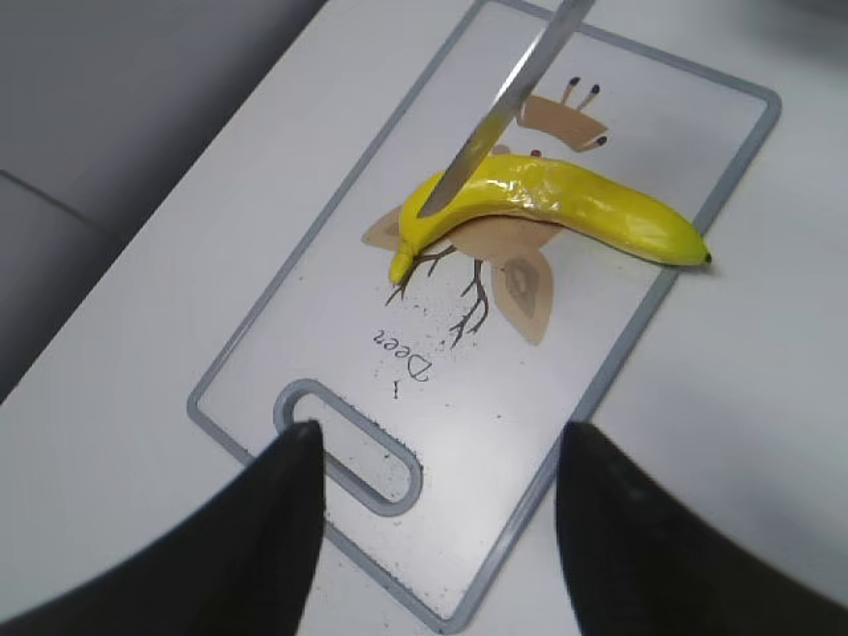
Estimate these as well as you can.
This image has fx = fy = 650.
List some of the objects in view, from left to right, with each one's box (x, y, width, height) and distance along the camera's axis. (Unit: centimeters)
- white cutting board: [189, 1, 587, 630], 38.0 cm
- yellow banana: [390, 154, 322, 130], 37.2 cm

